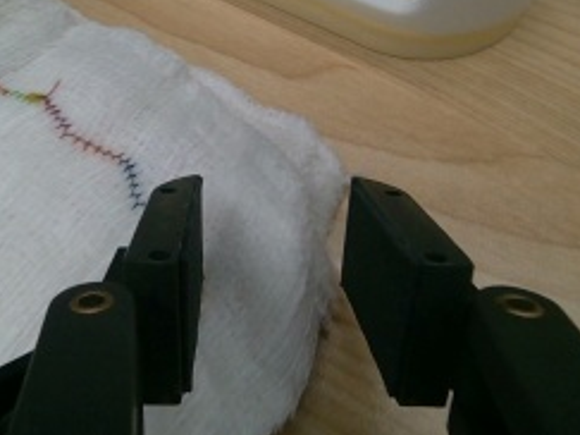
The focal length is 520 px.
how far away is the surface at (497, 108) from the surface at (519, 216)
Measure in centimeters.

3.2 centimeters.

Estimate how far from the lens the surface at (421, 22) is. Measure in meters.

0.139 meters.

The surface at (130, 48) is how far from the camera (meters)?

0.136 meters.

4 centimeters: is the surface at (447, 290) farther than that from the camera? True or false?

True.

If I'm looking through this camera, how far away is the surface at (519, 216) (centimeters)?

12.9 centimeters.

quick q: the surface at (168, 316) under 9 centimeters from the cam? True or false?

True.

